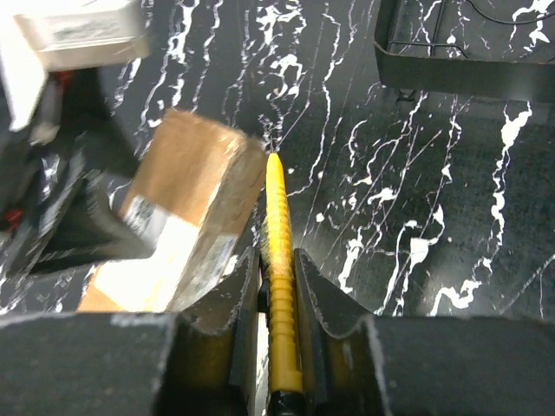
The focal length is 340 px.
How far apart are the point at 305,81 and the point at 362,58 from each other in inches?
2.02

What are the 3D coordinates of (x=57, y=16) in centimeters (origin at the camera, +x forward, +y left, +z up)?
(12.5, 8.3, 7.2)

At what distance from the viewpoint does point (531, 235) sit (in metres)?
0.231

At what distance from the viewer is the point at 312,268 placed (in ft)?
0.381

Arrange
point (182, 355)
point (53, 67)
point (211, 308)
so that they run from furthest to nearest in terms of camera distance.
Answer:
1. point (53, 67)
2. point (211, 308)
3. point (182, 355)

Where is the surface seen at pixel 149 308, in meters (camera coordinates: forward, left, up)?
(0.243, 0.094, -0.069)

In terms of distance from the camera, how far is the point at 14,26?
0.413 ft

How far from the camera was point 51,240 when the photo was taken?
185mm

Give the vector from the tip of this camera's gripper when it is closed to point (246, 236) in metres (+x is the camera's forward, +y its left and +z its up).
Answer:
(0.155, 0.029, -0.003)

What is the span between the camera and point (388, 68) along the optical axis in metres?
0.229

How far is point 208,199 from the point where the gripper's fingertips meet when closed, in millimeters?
104

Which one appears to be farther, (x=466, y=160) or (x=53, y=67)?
(x=466, y=160)

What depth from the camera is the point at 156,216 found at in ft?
0.821

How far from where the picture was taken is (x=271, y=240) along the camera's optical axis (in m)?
0.132

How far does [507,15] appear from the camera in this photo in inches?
9.96

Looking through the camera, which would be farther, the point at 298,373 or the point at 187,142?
the point at 187,142

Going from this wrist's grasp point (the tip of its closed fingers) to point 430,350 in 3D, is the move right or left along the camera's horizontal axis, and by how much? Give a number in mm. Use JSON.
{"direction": "right", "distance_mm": 16}

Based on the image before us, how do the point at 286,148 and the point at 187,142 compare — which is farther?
the point at 286,148

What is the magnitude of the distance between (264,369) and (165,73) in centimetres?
31.1

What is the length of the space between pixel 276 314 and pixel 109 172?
22.2 cm

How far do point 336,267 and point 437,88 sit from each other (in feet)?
0.496

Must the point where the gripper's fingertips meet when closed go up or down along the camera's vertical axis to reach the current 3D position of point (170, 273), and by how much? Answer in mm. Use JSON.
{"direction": "down", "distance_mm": 24}

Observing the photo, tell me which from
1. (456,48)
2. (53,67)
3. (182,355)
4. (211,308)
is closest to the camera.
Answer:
(182,355)

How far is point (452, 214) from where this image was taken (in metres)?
0.250

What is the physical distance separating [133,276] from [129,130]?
7.38 inches

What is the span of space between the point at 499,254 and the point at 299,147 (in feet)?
0.567

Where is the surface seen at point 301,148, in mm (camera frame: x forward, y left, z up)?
(297, -18, 55)
